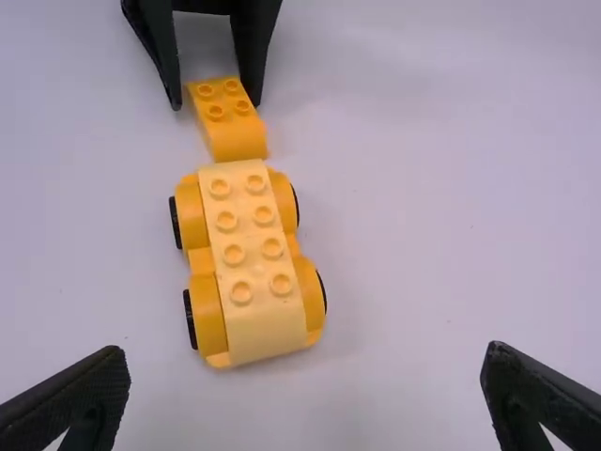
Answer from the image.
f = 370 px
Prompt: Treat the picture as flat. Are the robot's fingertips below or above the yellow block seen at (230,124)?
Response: below

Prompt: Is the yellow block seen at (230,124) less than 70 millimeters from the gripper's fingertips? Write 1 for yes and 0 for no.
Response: 0

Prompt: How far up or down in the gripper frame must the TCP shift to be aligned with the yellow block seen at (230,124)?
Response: 37 millimeters up

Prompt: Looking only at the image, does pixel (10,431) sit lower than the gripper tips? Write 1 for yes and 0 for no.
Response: 1

